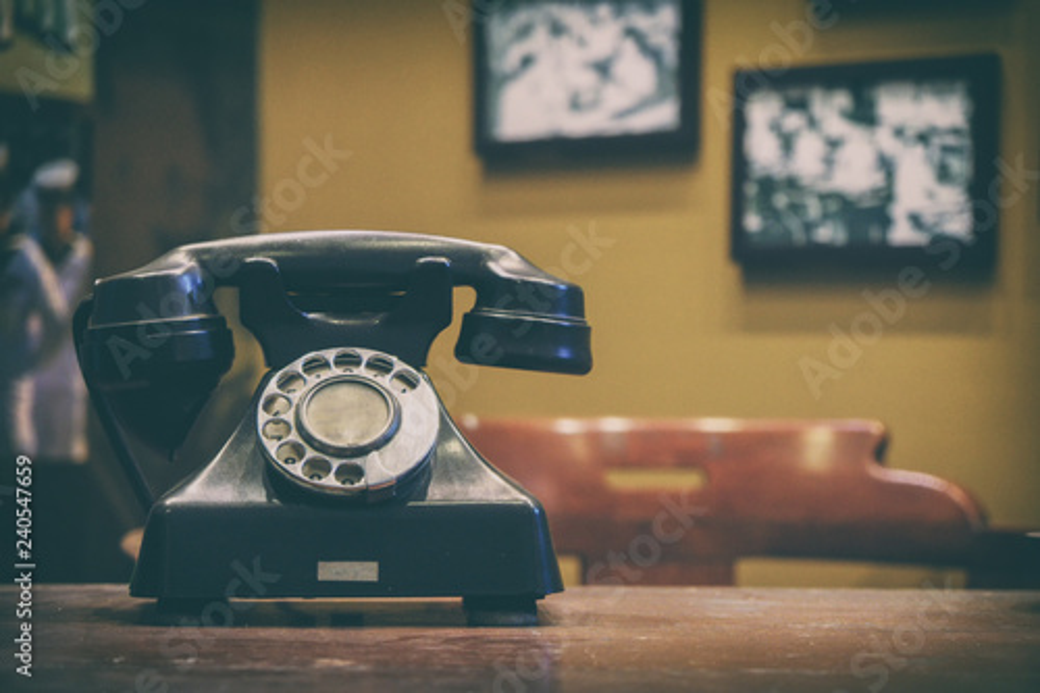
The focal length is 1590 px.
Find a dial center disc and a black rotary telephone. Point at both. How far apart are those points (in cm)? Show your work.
Dial center disc: at (348, 415), depth ≈ 71.0 cm
Black rotary telephone: at (331, 419), depth ≈ 70.8 cm
Offset in the image plane ≈ 0.7 cm
Depth offset = 71.0 − 70.8 = 0.2 cm
Distance = √(offset in the image plane² + depth offset²) = √(0.7² + 0.2²) = 0.7 cm
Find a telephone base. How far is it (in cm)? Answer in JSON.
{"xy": [352, 540], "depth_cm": 67.2}
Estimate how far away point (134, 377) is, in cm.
73.5
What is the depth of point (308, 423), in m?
0.70
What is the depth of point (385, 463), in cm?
68.6
